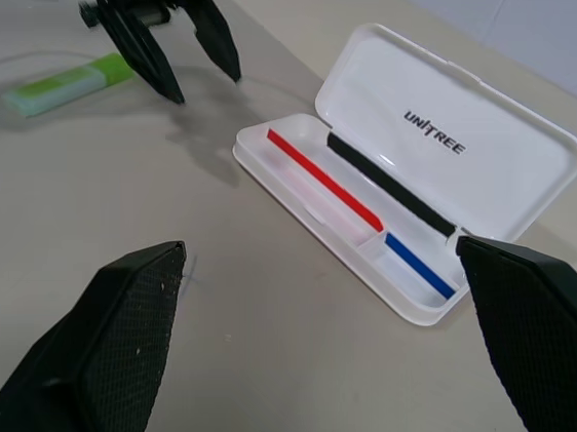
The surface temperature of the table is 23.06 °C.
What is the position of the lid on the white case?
The lid is wide open.
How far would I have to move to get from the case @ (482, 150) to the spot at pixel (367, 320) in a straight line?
~0.139 m
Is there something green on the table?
Yes, a green highlighter.
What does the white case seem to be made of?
It seems to be made of smooth, hard plastic.
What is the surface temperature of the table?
23.06 °C
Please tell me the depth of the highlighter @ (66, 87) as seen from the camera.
Approximately 0.324 m.
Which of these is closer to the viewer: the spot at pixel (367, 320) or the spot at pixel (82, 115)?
The spot at pixel (367, 320) is nearer the lens.
